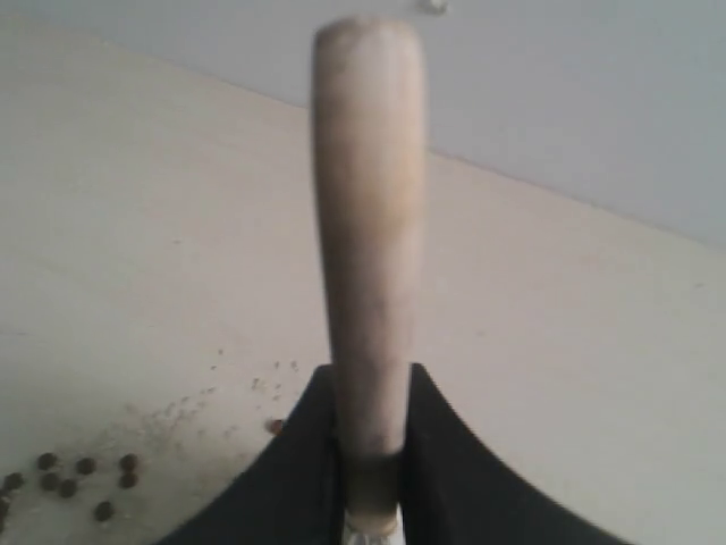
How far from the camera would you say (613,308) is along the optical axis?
428mm

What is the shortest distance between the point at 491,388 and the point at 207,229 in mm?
227

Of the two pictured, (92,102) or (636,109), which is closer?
(636,109)

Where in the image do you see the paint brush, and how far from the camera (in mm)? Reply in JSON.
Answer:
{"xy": [365, 204], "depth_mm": 60}

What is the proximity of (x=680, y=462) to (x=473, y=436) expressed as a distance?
0.322 metres

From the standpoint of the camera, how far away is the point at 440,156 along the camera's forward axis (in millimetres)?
536

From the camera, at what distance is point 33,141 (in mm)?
446

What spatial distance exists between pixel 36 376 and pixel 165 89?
0.324 m

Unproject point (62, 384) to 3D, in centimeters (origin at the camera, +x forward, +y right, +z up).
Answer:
(30.2, -16.0, -7.2)

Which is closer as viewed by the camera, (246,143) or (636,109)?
(636,109)

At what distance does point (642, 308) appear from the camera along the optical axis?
43.3 centimetres

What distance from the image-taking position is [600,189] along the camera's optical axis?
49.0 cm

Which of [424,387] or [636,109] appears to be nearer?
[424,387]

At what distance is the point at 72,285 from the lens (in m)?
0.351

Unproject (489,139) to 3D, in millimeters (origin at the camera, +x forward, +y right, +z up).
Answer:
(500, 114, 99)

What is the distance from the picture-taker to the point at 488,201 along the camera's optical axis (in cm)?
50.1

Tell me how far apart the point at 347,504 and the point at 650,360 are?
1.189 feet

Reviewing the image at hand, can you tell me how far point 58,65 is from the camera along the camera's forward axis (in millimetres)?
535
